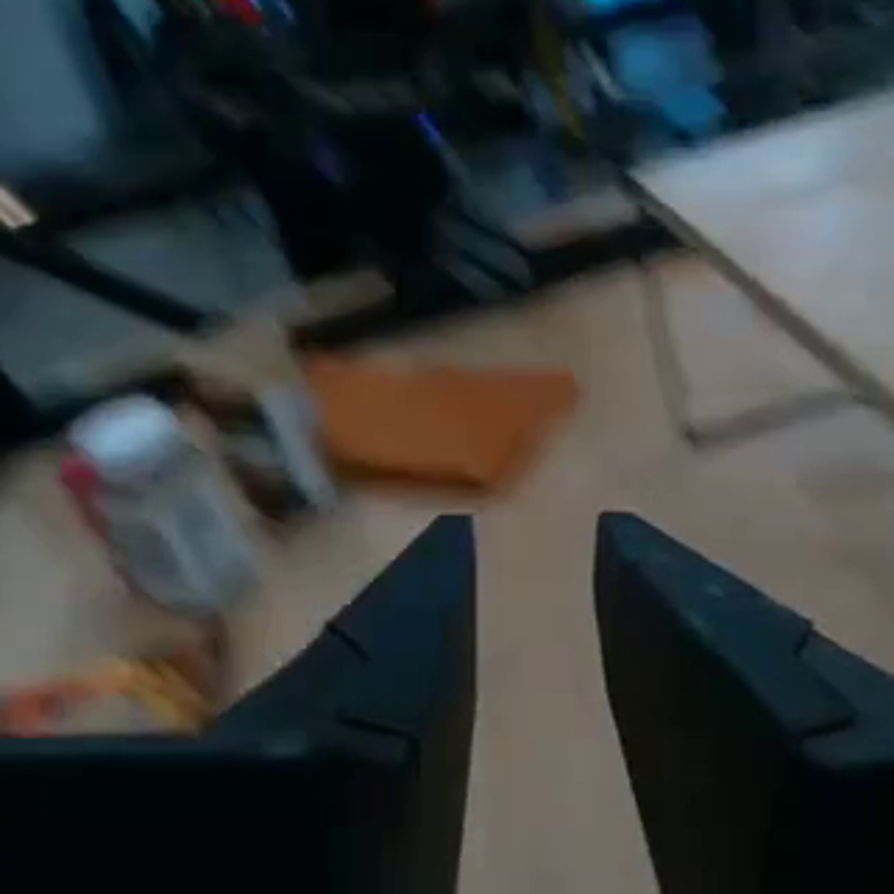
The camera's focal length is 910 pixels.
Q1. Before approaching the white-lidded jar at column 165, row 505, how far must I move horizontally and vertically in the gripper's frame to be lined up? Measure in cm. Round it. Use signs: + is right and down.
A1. -15, 15

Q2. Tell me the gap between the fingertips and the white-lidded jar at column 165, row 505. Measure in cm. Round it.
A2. 36

